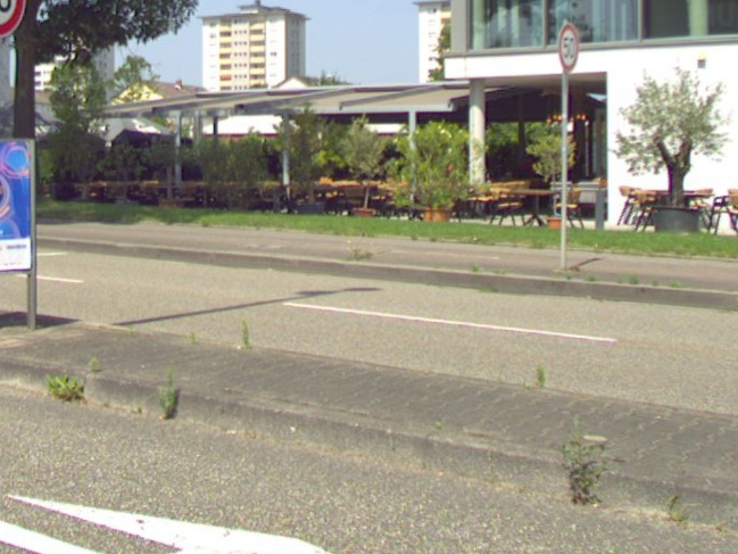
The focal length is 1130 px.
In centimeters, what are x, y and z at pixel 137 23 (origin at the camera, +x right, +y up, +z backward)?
(-484, 516, -2328)

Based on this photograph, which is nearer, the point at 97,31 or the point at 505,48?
the point at 97,31

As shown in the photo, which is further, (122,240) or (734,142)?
(734,142)

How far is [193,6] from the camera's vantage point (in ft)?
82.8

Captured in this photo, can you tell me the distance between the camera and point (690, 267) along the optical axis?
604 inches

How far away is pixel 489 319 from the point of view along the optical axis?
1122 centimetres

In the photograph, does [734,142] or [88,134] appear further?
[88,134]

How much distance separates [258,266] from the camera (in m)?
16.0

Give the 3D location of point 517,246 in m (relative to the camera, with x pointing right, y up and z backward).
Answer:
(2.10, 0.47, -17.48)

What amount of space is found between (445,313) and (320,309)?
49.3 inches

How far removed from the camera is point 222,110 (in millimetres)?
32256

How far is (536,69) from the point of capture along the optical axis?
2593 centimetres

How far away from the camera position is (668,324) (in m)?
11.4

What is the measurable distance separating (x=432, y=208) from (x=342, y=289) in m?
9.78

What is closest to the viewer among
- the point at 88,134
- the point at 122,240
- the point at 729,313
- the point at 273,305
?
the point at 273,305

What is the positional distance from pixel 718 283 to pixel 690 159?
7197mm

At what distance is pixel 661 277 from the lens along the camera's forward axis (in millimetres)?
14378

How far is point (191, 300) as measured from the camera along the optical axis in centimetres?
1143

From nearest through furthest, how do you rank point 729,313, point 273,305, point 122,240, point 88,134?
point 273,305, point 729,313, point 122,240, point 88,134

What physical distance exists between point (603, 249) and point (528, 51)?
32.9 ft

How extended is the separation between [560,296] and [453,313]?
9.15 feet

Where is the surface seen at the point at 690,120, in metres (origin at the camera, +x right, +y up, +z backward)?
(5.32, 2.65, -20.51)

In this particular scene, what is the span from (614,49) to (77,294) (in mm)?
16581
